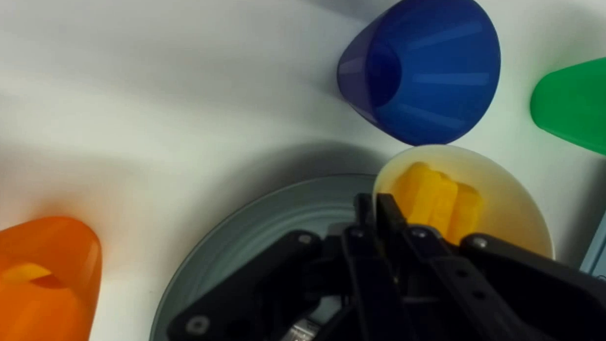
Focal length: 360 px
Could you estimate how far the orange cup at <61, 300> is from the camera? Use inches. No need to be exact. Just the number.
9
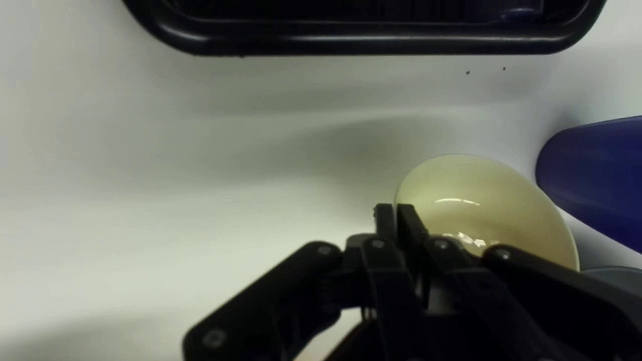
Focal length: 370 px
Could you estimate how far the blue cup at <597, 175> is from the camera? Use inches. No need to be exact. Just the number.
7
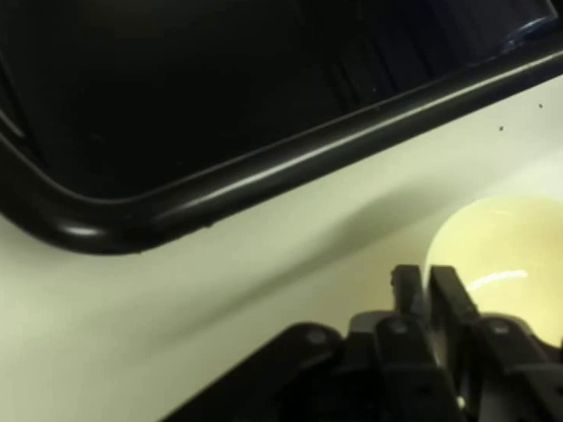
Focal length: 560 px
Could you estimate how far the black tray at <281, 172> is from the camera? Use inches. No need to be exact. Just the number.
7
